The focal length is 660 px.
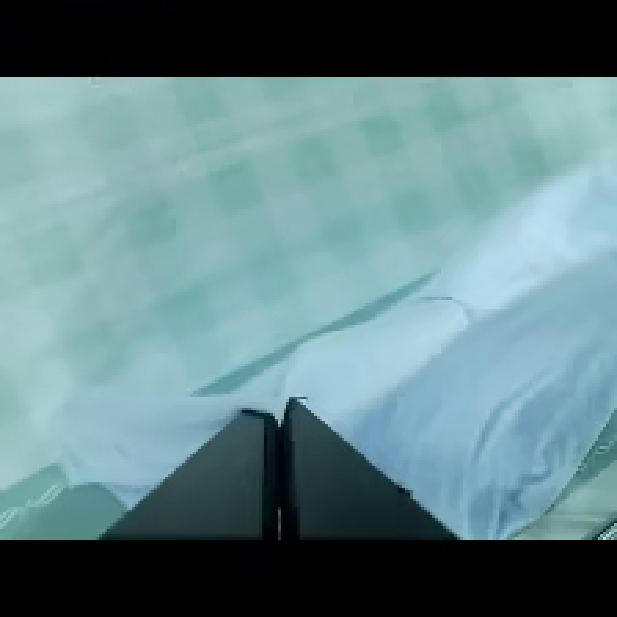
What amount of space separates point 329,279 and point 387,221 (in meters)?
0.082

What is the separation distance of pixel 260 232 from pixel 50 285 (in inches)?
6.67

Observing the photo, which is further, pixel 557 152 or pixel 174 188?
pixel 557 152

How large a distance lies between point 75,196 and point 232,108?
0.151 meters

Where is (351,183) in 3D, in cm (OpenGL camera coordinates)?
(5.6, 12.0, -58.5)

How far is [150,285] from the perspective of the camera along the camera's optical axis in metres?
0.502

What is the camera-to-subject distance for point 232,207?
53.7 cm

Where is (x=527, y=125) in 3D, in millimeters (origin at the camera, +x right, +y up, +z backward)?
(245, 198, -676)

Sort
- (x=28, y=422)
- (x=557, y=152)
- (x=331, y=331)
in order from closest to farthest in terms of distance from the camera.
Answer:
1. (x=28, y=422)
2. (x=331, y=331)
3. (x=557, y=152)

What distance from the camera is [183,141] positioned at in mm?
526

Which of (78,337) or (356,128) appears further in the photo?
(356,128)

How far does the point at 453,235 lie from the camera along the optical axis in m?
0.625

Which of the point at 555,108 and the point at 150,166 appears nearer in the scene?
the point at 150,166

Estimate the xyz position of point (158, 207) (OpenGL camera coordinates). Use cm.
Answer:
(-10.0, 8.6, -51.2)

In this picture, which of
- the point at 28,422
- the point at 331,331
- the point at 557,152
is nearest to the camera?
the point at 28,422

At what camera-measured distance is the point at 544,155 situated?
68.2cm

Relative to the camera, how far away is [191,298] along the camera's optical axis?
0.515 meters

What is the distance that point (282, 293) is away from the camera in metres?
0.546

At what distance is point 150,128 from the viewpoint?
20.34 inches

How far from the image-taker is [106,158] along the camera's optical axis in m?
0.500

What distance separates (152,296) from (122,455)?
0.120m

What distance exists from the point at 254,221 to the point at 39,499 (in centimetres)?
26.5
